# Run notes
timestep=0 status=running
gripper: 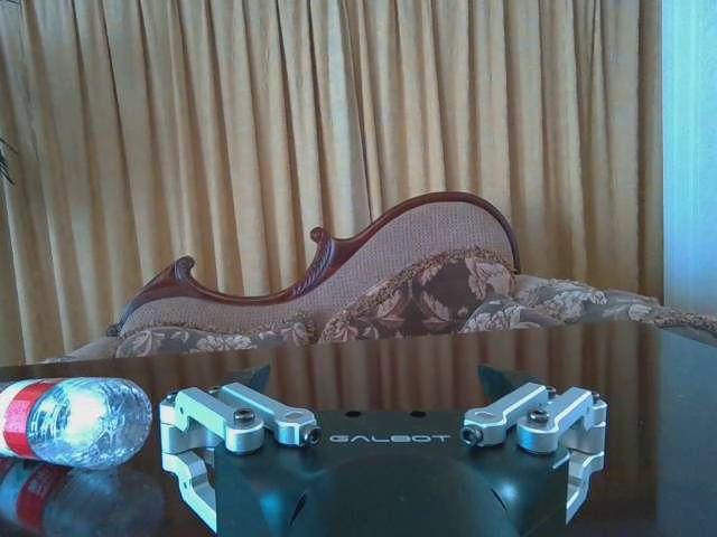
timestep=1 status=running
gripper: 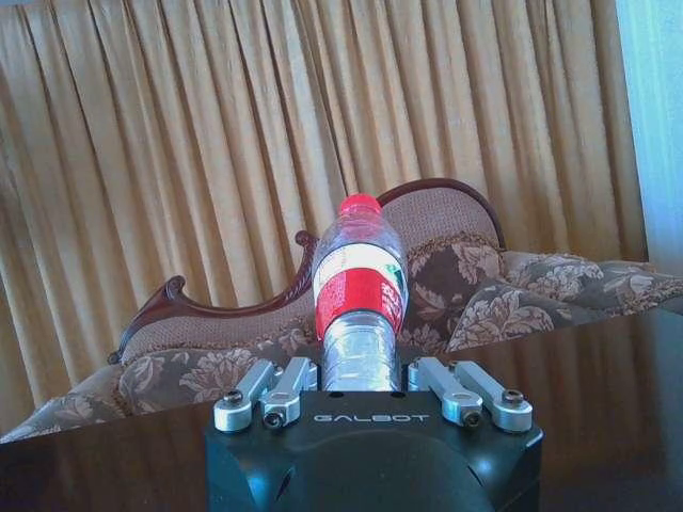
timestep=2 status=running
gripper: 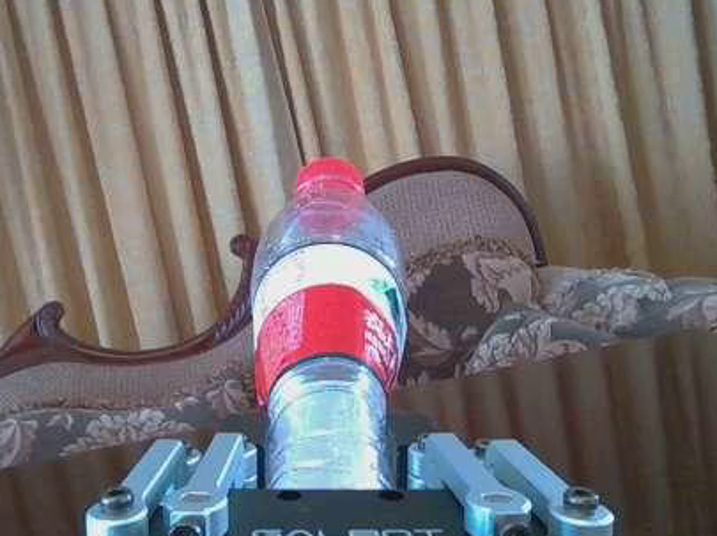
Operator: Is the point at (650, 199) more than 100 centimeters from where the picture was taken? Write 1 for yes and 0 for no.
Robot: 1
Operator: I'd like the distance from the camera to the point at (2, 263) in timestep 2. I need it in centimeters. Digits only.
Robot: 229
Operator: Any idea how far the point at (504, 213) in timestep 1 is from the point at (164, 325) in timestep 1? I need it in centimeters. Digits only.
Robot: 177
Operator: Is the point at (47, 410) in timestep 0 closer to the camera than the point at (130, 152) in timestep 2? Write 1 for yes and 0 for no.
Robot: 1
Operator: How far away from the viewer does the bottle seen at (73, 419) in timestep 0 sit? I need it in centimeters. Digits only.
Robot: 32
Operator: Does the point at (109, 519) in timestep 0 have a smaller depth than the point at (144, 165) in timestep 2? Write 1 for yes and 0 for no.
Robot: 1
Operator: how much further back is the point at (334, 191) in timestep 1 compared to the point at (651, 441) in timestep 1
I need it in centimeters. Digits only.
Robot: 183
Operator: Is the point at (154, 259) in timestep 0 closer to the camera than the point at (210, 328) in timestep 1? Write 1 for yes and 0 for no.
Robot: 0
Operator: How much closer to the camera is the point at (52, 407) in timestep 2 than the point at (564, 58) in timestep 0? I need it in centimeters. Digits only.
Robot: 59
